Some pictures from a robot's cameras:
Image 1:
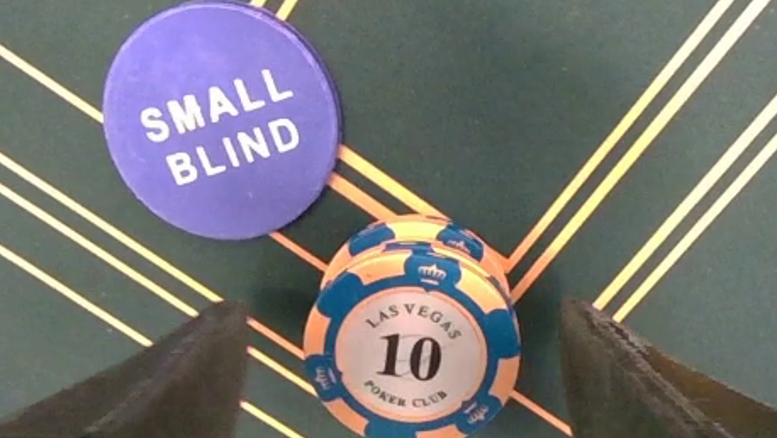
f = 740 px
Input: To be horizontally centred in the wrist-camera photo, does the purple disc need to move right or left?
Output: right
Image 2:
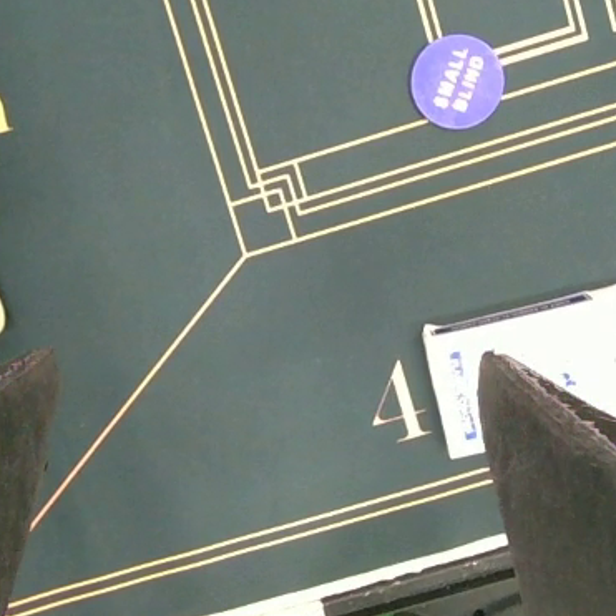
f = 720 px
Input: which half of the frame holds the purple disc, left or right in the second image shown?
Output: right
